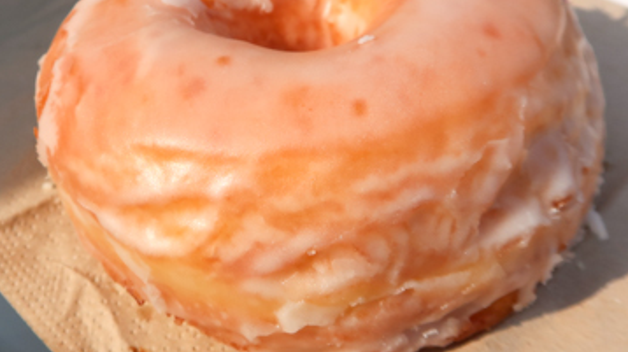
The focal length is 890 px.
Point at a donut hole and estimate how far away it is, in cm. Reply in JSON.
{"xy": [290, 11], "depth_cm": 17.5}
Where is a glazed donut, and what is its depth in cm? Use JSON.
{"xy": [327, 128], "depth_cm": 13.4}
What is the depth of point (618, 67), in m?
0.199
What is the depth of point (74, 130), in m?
0.148
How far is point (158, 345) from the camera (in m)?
0.154
